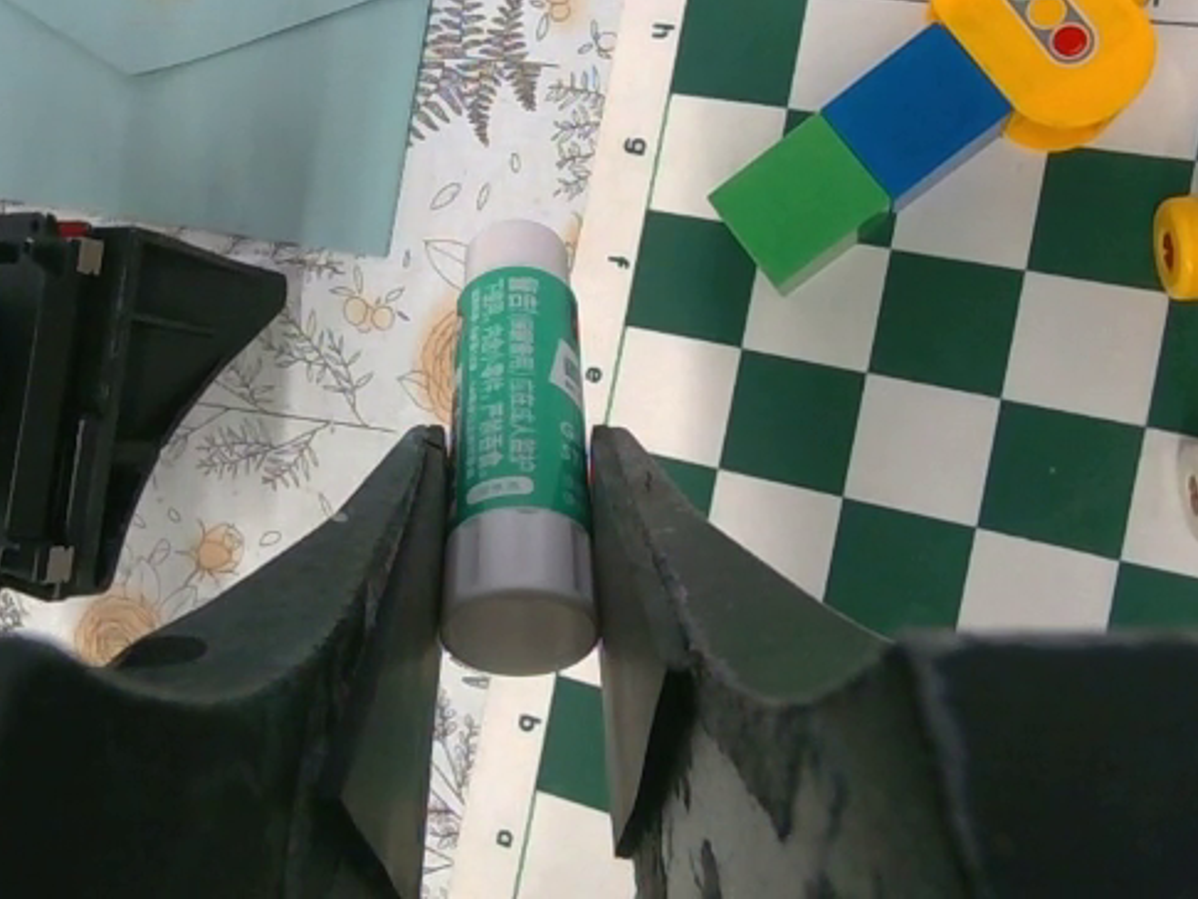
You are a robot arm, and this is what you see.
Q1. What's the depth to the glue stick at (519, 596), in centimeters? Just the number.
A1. 12.3

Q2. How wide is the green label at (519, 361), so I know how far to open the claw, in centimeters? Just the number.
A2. 1.7

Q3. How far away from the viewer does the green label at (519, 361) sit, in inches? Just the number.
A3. 6.0

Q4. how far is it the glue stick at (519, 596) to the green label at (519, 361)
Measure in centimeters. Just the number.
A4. 3.9

